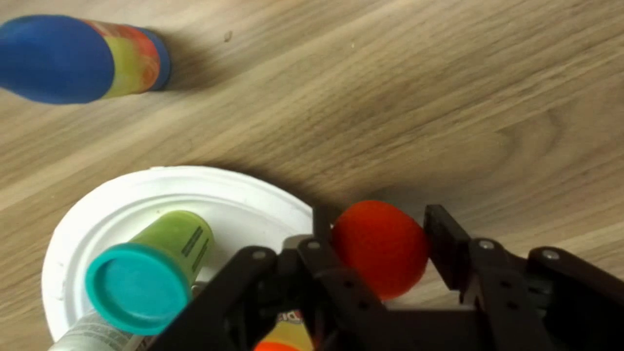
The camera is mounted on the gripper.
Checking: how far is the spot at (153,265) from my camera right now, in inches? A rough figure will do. About 7 inches
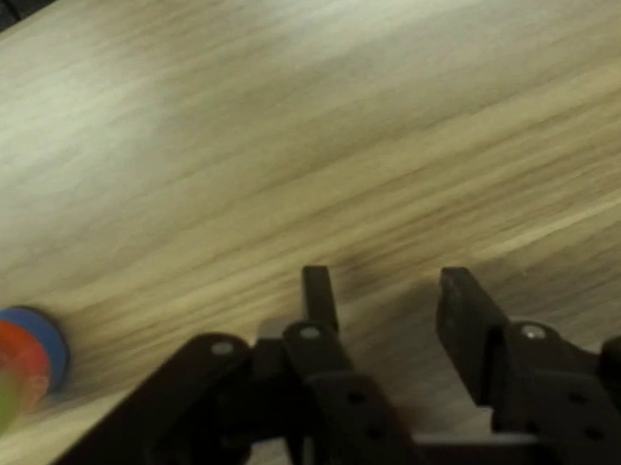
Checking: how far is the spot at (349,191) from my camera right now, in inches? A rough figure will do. About 7 inches
